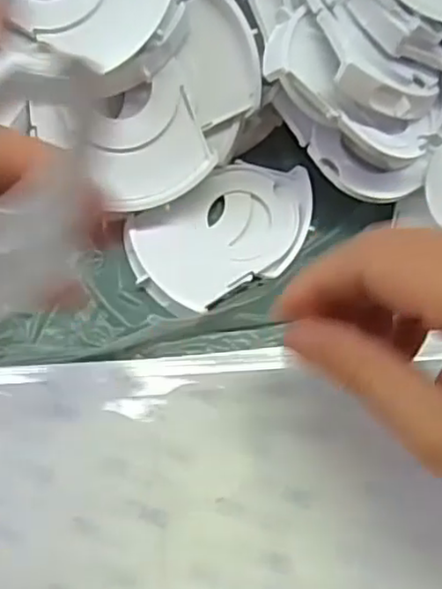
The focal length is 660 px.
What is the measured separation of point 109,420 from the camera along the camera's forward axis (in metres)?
0.267

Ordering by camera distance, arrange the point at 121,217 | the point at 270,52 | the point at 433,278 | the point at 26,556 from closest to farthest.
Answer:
the point at 433,278 < the point at 26,556 < the point at 270,52 < the point at 121,217

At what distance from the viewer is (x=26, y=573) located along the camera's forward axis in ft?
0.795

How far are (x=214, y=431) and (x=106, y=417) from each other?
0.045m

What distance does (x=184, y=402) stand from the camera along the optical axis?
0.273m

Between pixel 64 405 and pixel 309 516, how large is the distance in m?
0.111

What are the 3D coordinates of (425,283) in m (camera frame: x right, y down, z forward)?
(0.056, -0.001, 0.190)

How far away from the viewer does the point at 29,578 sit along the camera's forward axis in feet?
0.792

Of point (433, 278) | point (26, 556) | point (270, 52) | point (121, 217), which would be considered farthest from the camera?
point (121, 217)

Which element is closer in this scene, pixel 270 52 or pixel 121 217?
pixel 270 52

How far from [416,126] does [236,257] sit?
0.307ft

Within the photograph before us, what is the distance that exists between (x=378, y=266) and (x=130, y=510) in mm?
136

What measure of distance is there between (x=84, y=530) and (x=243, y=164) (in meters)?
0.185

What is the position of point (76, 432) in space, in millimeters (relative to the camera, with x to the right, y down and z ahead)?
(-61, 59, 265)

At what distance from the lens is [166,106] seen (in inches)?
11.92

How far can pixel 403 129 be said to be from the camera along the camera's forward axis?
30.0 centimetres

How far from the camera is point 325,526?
0.835ft

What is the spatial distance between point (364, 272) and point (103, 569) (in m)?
0.150

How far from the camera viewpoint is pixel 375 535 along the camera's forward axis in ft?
0.827

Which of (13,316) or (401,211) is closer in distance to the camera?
(13,316)

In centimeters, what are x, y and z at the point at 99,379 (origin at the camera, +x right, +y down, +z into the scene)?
(-5.2, 3.7, 27.3)

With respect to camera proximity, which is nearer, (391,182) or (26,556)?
(26,556)

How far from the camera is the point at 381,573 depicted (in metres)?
0.248
